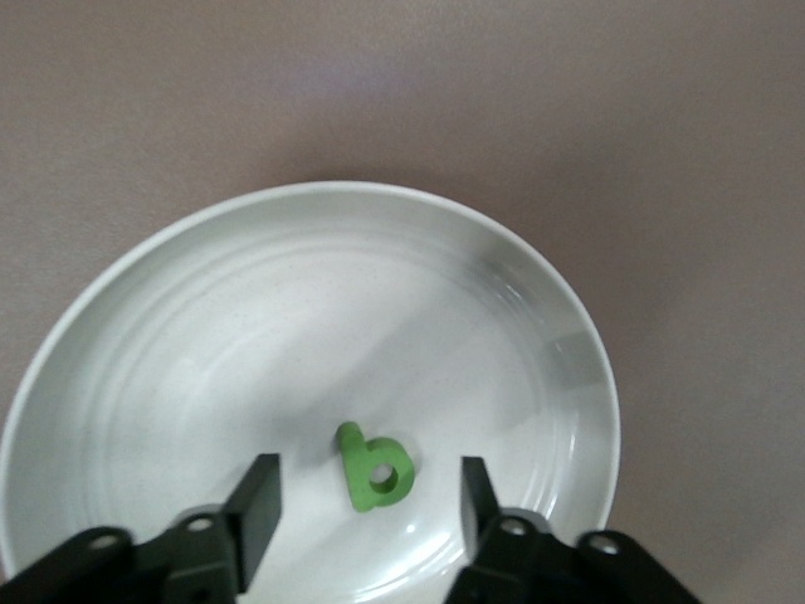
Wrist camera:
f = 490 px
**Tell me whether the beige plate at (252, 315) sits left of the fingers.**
Yes

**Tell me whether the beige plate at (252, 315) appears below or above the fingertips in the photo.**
Above

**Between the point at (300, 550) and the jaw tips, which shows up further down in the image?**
The point at (300, 550)

